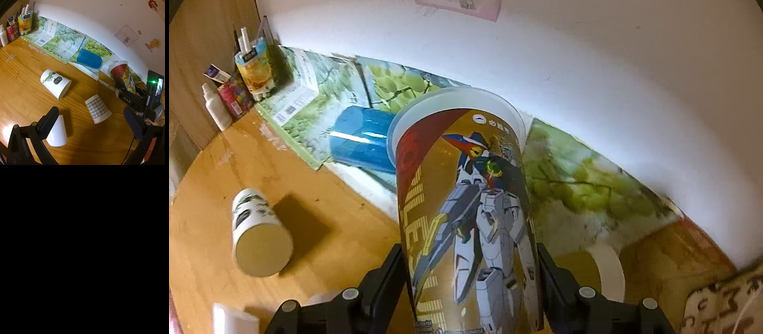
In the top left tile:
Based on the photo, the length of the blue cup @ (x=89, y=60) is estimated at 10.7 cm.
The segment joining the plain white cup @ (x=57, y=132) and the leaf-print cup @ (x=55, y=84) has a length of 12.9 cm.
Looking at the plain white cup @ (x=57, y=132) and the blue cup @ (x=89, y=60), what sits nearer the lens is the plain white cup.
